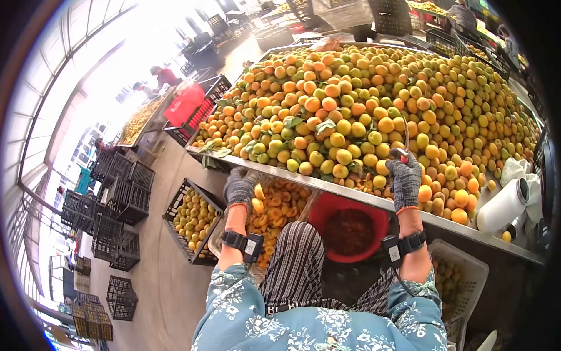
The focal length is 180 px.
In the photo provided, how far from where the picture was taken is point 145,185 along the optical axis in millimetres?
1720

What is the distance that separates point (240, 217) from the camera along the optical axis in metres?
0.407

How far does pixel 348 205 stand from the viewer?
790 mm

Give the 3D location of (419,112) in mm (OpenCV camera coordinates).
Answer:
(491, -231, 474)

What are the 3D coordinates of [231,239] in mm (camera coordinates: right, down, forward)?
(-109, 141, 376)

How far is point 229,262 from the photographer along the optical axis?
35.7 cm

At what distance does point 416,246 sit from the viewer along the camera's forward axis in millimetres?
257

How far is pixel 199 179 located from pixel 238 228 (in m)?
1.192

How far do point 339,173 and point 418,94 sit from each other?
434 mm

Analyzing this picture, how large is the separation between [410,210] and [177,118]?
1.157 metres

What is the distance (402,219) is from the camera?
30.0 centimetres

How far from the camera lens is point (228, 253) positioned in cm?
36.7

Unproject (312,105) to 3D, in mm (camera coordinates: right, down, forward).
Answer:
(104, -231, 563)

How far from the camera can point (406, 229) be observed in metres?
0.284

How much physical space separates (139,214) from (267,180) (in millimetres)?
1688

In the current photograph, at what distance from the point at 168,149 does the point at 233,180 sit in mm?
2102

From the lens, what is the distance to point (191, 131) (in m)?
0.990
